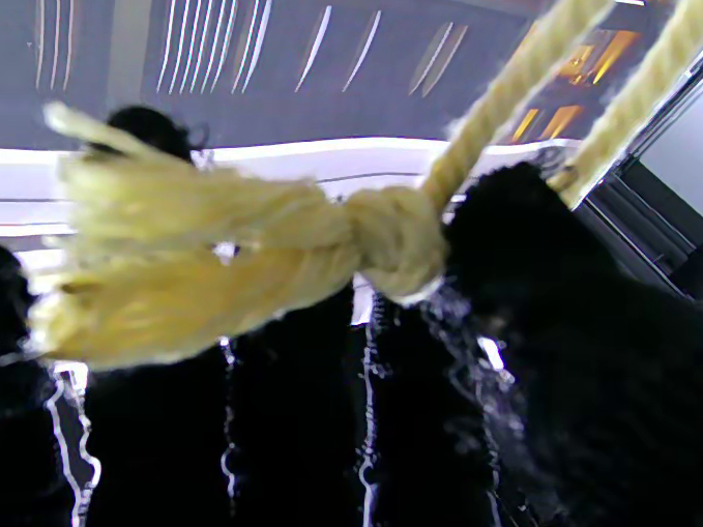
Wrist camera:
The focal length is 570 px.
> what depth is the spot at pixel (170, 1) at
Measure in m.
That's 0.45 meters.
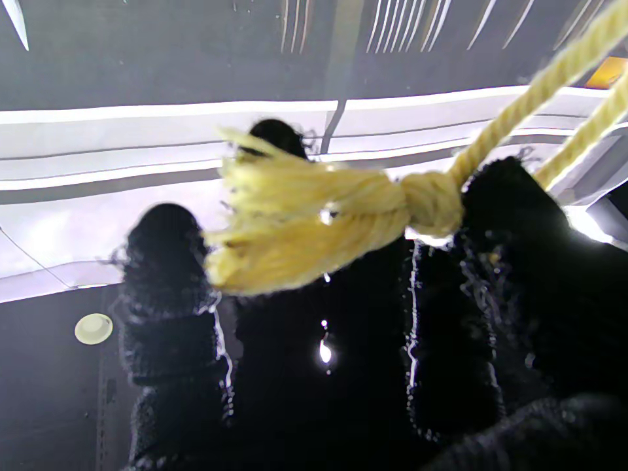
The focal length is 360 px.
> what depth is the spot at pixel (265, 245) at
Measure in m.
That's 0.08 meters.
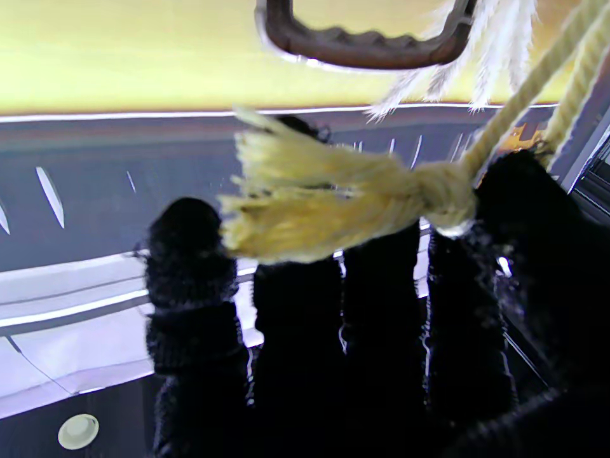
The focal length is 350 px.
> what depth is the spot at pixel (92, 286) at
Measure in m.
That's 0.54 meters.
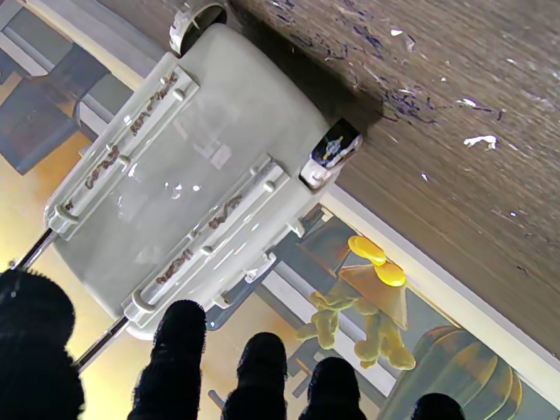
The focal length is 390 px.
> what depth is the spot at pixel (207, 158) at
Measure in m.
That's 0.32 meters.
